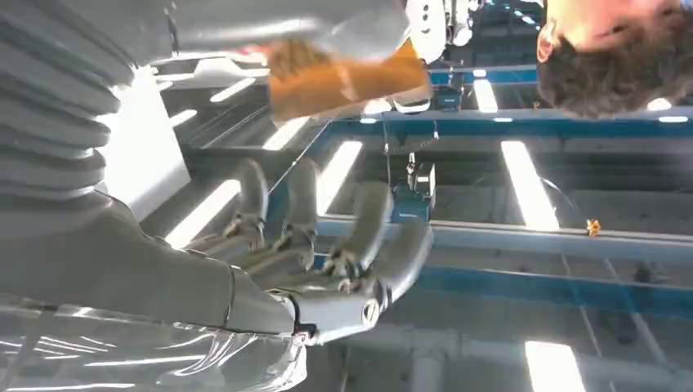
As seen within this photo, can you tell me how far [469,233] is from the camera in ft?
7.77

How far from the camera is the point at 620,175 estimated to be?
3159 millimetres
